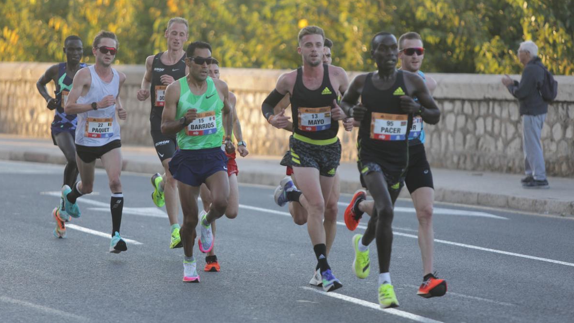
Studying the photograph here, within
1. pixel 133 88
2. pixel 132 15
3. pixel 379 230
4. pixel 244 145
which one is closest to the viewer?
pixel 379 230

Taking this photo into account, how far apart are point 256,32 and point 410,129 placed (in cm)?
3341

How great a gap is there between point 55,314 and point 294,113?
9.26ft

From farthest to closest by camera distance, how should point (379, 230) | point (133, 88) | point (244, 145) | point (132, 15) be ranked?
point (132, 15) → point (133, 88) → point (244, 145) → point (379, 230)

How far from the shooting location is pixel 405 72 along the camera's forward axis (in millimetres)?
13828

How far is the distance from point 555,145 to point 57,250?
13038 millimetres

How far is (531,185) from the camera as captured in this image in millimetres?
27360

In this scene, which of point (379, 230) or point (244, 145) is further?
point (244, 145)

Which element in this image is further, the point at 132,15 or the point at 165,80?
the point at 132,15

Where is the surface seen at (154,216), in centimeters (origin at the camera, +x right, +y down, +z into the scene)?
(-153, 63, 2356)

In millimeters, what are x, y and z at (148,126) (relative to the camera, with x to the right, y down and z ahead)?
(-2896, -737, 42875)

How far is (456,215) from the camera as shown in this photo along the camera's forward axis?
2447 cm

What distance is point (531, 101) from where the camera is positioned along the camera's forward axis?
2744 cm

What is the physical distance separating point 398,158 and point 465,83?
60.4ft

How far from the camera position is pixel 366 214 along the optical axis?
2433 centimetres

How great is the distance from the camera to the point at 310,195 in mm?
14828

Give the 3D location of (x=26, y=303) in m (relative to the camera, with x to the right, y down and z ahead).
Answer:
(-1.78, 0.96, 13.93)

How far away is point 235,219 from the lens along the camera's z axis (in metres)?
23.3

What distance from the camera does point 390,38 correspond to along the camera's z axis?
44.6 ft

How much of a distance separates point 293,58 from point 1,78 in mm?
7661

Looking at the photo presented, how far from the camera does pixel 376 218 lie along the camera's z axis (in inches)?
564

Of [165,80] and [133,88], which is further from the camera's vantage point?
[133,88]

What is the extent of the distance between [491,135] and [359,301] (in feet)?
58.5
